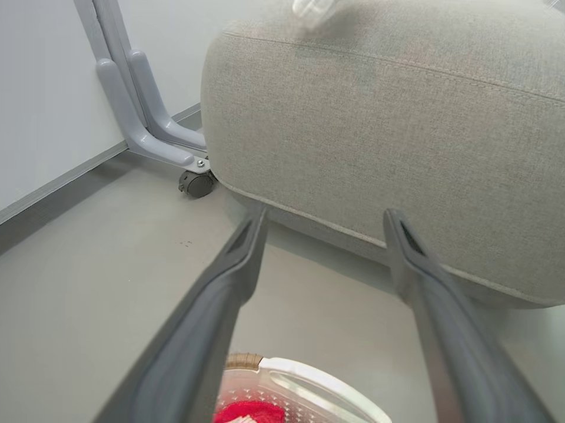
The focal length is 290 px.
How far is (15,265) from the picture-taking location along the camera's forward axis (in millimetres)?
501

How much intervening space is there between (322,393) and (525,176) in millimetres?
255

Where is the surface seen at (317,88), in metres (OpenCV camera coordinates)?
(0.037, -0.130, 0.295)

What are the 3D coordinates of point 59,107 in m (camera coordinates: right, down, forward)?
(-0.373, -0.175, 0.507)

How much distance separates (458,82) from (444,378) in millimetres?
269

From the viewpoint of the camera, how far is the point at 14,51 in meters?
0.427

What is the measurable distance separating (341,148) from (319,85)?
6.9 cm

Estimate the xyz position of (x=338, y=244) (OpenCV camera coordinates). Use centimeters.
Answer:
(8.4, 5.0, 42.8)

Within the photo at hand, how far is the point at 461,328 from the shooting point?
6.0 cm

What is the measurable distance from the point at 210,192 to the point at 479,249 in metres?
0.500

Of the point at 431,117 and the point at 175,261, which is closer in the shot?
the point at 431,117

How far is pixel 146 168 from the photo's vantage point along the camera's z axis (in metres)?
0.687

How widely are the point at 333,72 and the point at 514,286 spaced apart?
1.035 feet

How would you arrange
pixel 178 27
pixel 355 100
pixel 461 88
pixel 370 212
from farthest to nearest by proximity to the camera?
pixel 178 27
pixel 370 212
pixel 355 100
pixel 461 88

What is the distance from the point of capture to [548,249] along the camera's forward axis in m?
0.254

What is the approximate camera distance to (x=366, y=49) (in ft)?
0.898

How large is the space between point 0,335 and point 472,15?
0.717 meters

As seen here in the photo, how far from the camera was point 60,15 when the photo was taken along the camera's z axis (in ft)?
1.505

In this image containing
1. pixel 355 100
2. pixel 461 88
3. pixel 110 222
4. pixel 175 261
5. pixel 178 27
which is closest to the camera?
pixel 461 88

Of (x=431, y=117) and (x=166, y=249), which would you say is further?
(x=166, y=249)

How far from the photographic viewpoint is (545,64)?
223 mm

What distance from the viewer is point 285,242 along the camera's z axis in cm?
52.0

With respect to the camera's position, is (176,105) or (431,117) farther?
(176,105)
